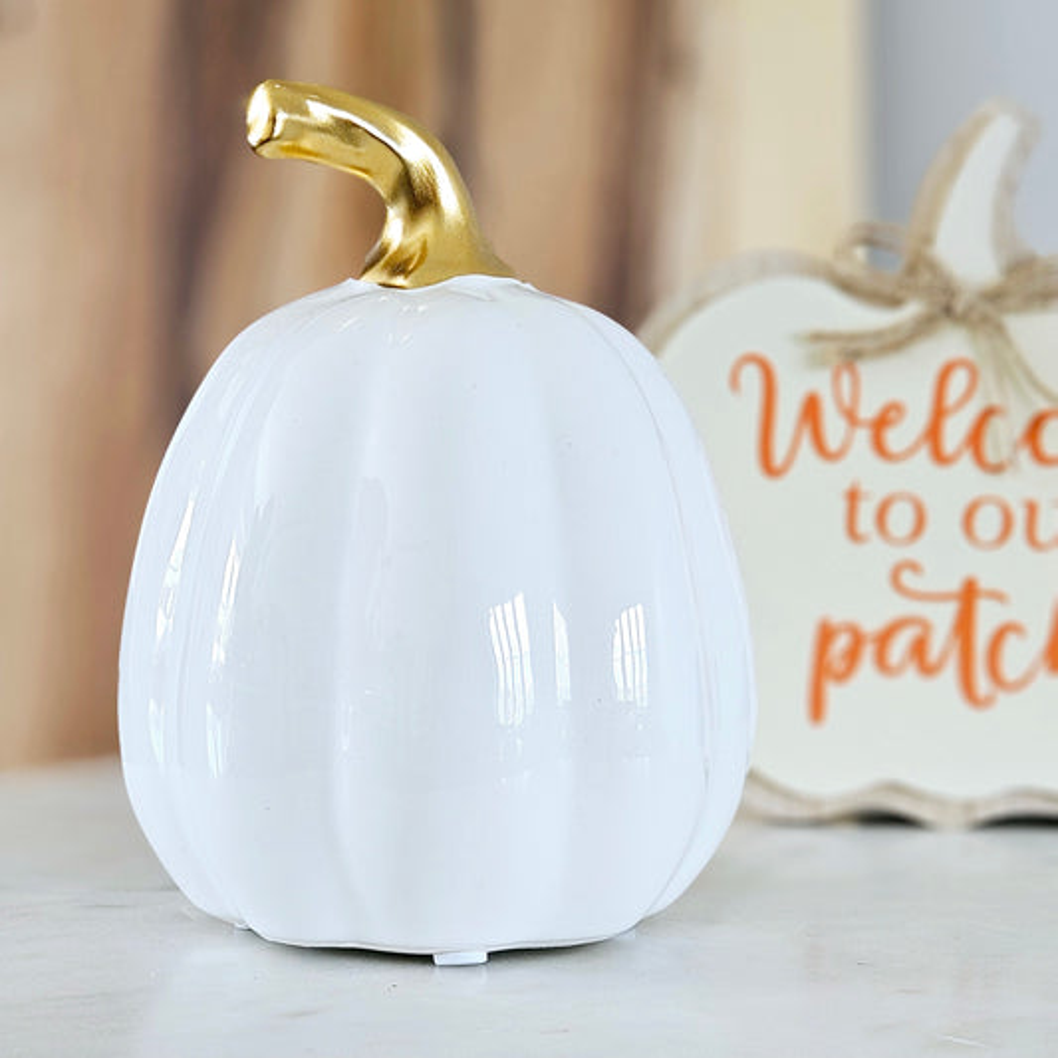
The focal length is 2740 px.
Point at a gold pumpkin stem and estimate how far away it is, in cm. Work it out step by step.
Position in the image: (390, 169)
Opposite edges: (264, 82), (511, 274)
Span in the image = √((511 - 264)² + (274 - 82)²) = 313 px
Physical span ≈ 5.3 cm
Distance = focal length · physical span / span in the image = 2740 · 5.3 / 313 = 46.4 cm
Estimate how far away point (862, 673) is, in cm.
58.7
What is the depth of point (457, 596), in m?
0.436
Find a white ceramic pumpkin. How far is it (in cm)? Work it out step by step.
Position in the image: (429, 600)
Opposite edges: (376, 106), (465, 957)
Span in the image = √((465 - 376)² + (957 - 106)²) = 856 px
Physical span ≈ 13.9 cm
Distance = focal length · physical span / span in the image = 2740 · 13.9 / 856 = 44.5 cm
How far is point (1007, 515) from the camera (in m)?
0.587
